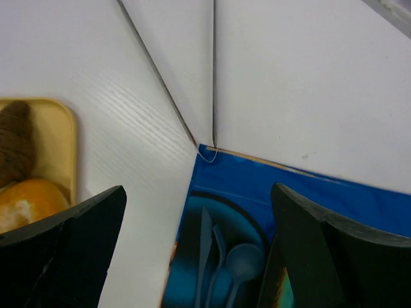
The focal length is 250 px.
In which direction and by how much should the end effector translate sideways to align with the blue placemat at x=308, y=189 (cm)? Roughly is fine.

right by 12 cm

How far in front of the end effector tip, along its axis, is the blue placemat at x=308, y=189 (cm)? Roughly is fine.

7 cm

